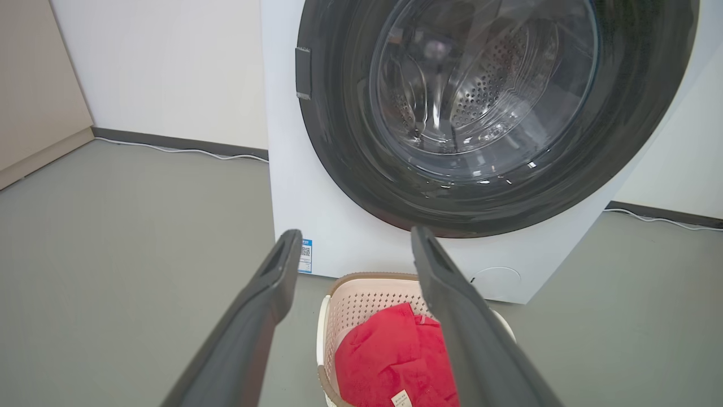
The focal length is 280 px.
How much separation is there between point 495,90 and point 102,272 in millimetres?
896

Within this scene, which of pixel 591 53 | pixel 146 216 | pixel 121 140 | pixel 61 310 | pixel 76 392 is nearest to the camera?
pixel 591 53

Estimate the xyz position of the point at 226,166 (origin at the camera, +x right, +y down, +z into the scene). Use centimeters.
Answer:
(-50.6, -11.2, 103.9)

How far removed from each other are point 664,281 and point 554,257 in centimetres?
61.3

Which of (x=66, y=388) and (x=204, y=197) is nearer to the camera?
(x=66, y=388)

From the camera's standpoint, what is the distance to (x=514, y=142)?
0.426 metres

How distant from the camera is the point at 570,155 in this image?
39.1cm

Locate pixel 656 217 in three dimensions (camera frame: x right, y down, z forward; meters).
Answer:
(1.226, 0.088, 1.081)

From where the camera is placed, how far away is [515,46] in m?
0.367

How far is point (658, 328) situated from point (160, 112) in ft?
5.599

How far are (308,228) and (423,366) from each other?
1.030ft

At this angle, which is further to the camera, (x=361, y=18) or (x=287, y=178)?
(x=287, y=178)

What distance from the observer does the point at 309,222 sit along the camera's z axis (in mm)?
541

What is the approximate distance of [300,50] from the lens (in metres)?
0.341

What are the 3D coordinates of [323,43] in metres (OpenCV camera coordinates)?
(-0.045, -0.190, 0.341)

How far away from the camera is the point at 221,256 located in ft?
2.272

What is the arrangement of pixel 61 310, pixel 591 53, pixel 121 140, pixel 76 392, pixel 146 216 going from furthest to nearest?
1. pixel 121 140
2. pixel 146 216
3. pixel 61 310
4. pixel 76 392
5. pixel 591 53

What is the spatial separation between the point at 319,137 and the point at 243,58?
0.682m

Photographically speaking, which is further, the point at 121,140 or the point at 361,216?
the point at 121,140

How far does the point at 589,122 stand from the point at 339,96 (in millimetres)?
346

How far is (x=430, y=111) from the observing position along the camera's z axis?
0.431 m

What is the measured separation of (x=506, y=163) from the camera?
433 mm

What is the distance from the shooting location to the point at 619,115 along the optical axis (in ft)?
1.144
